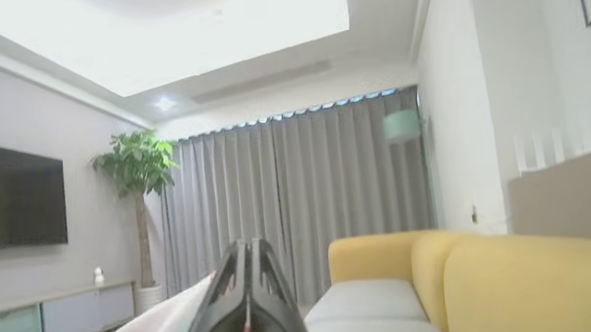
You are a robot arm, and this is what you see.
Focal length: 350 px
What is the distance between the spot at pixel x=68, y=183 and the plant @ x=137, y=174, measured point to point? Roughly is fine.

2 ft

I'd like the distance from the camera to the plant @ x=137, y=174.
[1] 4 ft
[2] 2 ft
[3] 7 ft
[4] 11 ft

[4] 11 ft

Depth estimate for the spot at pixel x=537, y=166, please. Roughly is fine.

5 ft

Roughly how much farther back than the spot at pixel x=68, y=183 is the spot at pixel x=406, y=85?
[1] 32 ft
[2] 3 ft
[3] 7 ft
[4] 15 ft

[2] 3 ft

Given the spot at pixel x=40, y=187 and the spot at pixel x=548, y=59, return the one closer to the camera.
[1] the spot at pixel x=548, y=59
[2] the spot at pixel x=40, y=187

[1] the spot at pixel x=548, y=59

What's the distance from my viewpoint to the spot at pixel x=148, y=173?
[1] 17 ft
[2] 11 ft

[2] 11 ft

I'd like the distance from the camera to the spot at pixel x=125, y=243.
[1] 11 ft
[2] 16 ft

[1] 11 ft

